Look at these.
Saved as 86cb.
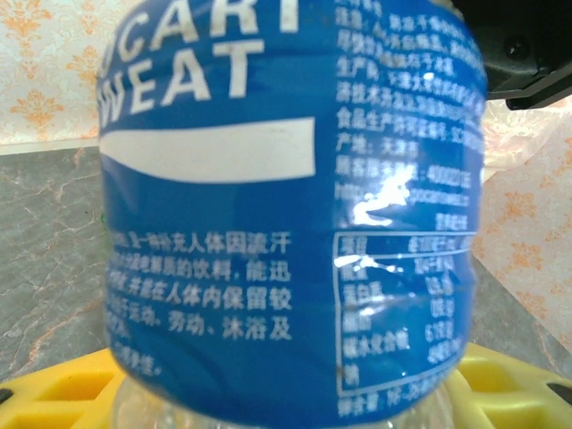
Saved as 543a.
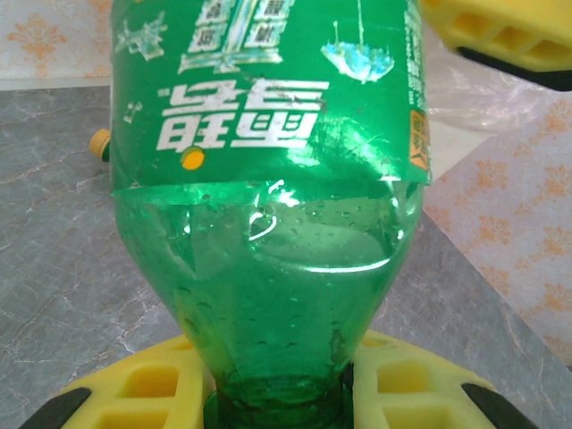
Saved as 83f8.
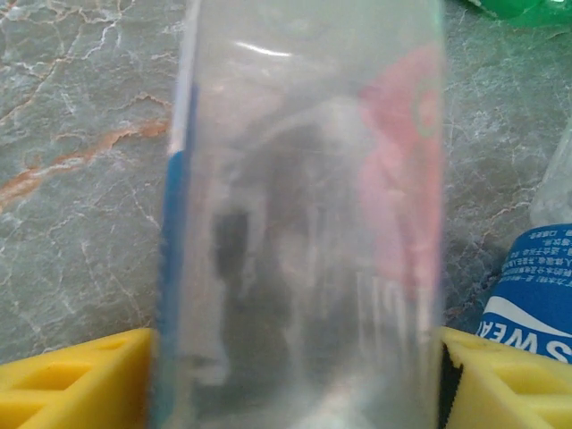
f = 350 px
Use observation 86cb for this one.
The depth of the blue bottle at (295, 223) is 5.4 cm.
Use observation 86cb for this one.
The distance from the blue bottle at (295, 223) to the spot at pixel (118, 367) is 4.5 cm.
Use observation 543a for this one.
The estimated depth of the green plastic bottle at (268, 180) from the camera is 5.2 cm.
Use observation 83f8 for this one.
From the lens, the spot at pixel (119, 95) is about 10.4 cm away.
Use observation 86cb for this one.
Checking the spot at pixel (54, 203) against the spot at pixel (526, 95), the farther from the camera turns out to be the spot at pixel (54, 203).
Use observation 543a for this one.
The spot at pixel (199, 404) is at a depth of 5.9 cm.
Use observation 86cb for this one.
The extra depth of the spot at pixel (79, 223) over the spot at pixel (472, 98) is 35.5 cm.
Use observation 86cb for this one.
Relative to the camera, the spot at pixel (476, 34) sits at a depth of 7.7 cm.
